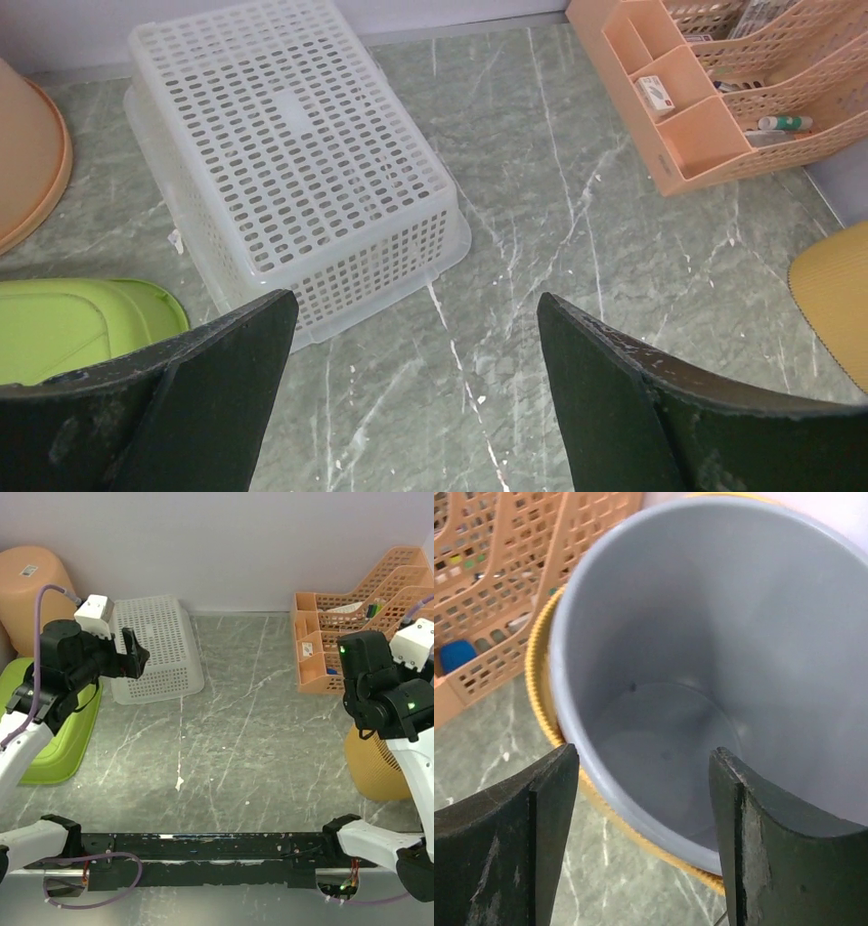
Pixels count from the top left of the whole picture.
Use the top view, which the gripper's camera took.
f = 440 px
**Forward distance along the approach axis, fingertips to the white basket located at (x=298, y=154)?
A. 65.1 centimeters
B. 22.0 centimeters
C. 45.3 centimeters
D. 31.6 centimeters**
B

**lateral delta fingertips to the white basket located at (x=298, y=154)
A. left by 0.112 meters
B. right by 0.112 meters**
A

